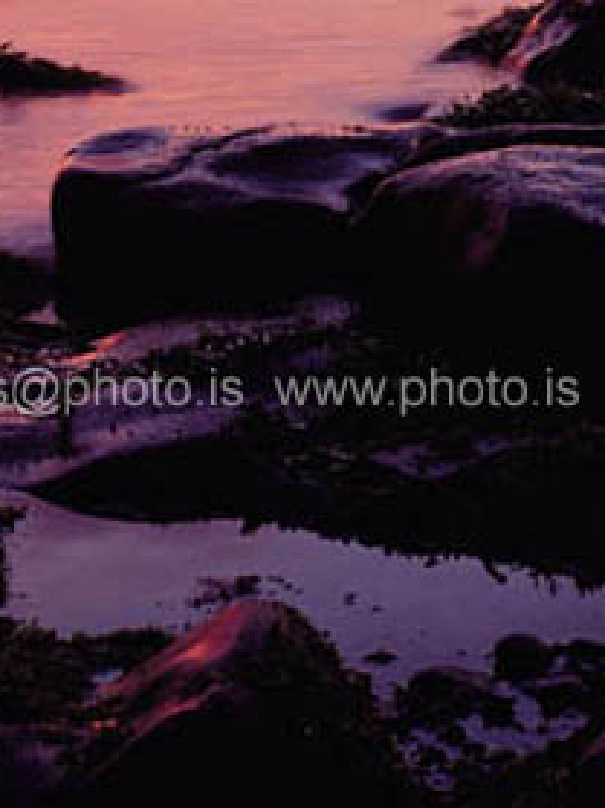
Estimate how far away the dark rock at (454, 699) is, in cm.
534.8
